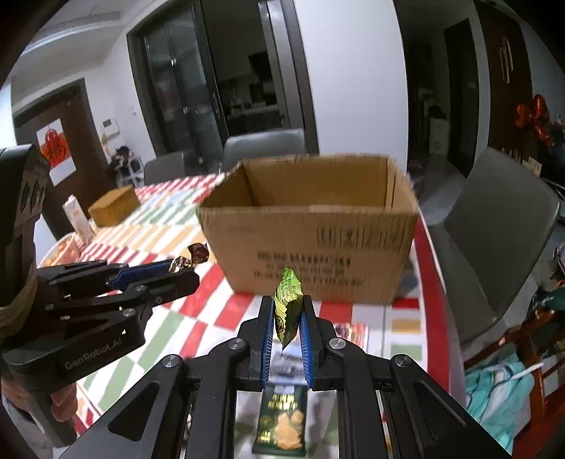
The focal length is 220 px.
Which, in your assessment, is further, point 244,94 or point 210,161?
point 244,94

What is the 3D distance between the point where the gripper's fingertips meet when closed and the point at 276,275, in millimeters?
136

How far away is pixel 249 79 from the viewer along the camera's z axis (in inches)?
113.91

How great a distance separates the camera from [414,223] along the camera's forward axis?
167 mm

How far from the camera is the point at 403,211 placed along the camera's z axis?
0.17 m

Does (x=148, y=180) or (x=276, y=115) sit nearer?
(x=148, y=180)

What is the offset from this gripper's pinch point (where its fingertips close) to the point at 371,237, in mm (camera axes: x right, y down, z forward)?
(77, -42, 59)

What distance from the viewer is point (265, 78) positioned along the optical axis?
286.3cm

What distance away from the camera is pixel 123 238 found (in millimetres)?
547

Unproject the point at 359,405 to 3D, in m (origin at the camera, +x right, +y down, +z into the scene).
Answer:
(0.020, 0.045, 0.045)

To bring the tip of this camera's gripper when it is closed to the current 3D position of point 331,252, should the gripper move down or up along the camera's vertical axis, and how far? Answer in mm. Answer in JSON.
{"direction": "up", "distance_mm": 28}

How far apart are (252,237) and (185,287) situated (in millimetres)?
102

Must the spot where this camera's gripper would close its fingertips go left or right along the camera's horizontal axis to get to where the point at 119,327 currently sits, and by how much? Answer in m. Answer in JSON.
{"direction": "left", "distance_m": 0.072}

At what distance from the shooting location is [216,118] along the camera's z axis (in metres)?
1.46

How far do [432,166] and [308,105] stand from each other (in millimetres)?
2119

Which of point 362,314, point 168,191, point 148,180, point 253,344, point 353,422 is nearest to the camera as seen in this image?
point 353,422

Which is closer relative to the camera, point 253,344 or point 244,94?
point 253,344

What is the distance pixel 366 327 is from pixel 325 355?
7.79 inches

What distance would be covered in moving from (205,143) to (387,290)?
6.278 feet

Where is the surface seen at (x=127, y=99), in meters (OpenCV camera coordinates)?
(-1.568, -1.430, 1.367)

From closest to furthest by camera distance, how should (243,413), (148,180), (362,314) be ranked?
(243,413), (362,314), (148,180)

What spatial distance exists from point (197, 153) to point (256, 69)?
230.3cm

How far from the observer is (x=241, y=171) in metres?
0.33

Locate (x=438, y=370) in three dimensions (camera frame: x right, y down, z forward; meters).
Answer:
(0.176, 0.146, 0.173)

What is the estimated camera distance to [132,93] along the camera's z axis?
4.313 ft

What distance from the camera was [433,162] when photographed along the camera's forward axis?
7.765 ft

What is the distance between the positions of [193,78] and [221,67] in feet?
7.46
